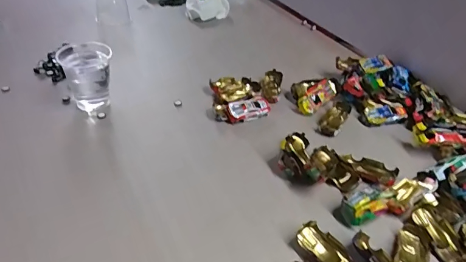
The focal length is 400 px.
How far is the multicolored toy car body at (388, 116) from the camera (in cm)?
54.9
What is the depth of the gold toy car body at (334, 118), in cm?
54.4
